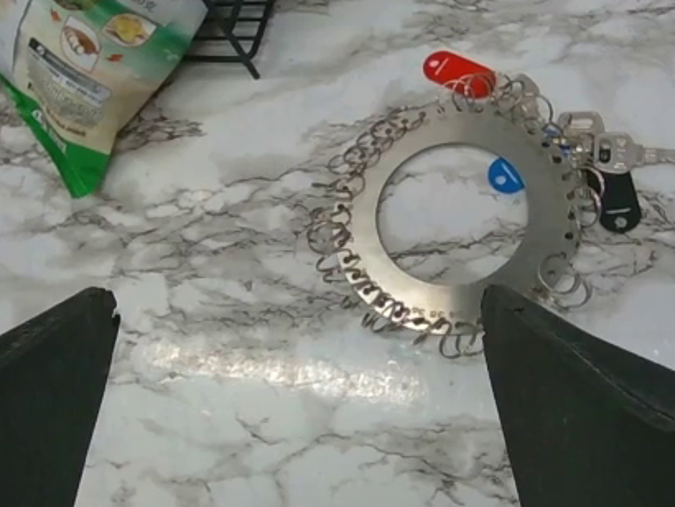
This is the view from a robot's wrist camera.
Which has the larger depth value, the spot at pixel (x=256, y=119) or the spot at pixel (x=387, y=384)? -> spot at pixel (x=256, y=119)
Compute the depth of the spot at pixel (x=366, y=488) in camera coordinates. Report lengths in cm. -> 34.0
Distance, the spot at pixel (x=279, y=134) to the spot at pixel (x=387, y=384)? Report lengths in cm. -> 17.8
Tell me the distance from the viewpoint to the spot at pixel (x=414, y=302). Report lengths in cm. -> 36.2
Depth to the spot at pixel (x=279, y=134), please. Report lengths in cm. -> 42.4
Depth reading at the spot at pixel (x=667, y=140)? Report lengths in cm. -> 35.2
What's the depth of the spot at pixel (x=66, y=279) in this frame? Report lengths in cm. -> 43.5
